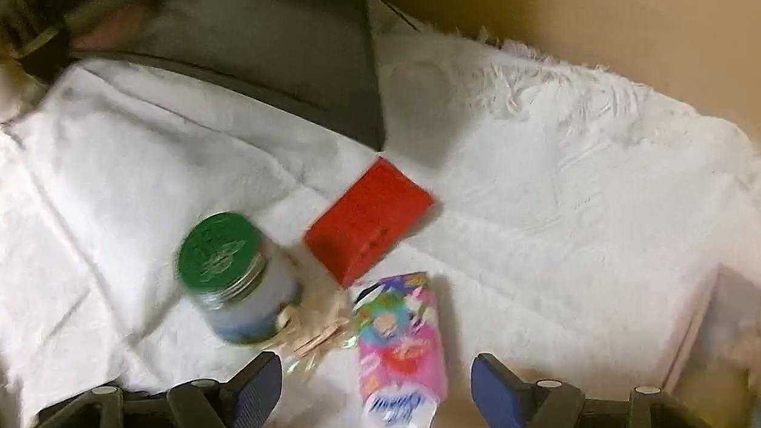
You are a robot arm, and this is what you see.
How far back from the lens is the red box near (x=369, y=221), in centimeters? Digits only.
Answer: 36.3
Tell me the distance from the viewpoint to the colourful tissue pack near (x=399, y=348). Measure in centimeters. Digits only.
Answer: 28.1
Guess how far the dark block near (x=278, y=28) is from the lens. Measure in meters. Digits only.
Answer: 0.288
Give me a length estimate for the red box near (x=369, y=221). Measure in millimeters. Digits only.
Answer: 97
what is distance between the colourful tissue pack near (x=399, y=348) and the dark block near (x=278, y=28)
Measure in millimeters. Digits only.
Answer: 234
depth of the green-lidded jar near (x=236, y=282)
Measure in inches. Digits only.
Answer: 10.8
